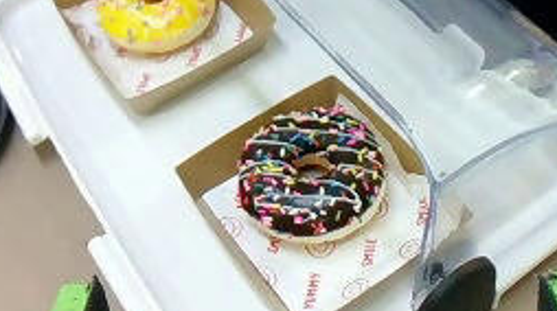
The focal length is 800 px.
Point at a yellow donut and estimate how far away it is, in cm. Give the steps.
Location: (156, 1)
Endpoints: (97, 3), (216, 3)
Span in pixels = 216 - 97 = 119 px
Real span ~ 9.3 cm
Depth = focal length * real span / span in pixels = 800 * 9.3 / 119 = 62.5 cm
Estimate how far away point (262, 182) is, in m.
0.481
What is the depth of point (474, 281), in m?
0.412
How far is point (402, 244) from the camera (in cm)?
48.1
